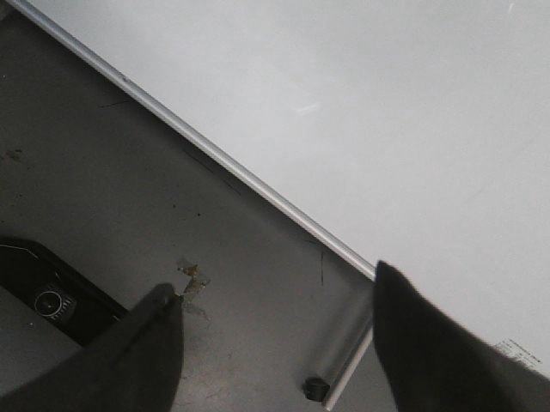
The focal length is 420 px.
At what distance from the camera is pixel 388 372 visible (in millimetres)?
105

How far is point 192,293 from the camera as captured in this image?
109.5 cm

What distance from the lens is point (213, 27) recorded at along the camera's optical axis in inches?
15.43

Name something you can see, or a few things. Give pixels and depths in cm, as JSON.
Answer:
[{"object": "grey tubular leg", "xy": [345, 343], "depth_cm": 116.6}]

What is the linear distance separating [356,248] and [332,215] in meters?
0.050

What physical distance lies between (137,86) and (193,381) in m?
0.816

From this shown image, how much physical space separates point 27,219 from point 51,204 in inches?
2.47

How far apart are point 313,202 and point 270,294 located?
0.723 meters

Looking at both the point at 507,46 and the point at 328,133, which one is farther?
the point at 328,133

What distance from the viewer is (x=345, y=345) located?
1.165 metres

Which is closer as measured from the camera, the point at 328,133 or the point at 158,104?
the point at 328,133

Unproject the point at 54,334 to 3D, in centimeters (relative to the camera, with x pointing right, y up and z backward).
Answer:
(-41.2, -26.1, -80.7)

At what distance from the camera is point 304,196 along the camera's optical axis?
1.537 ft

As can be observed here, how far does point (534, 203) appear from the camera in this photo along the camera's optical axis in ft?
1.193

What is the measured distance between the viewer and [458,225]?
40.8cm

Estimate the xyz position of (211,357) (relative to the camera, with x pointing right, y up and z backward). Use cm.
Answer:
(-15.2, -40.6, -107.1)

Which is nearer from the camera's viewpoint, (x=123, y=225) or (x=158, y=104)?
(x=158, y=104)

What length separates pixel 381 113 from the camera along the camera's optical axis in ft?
1.223
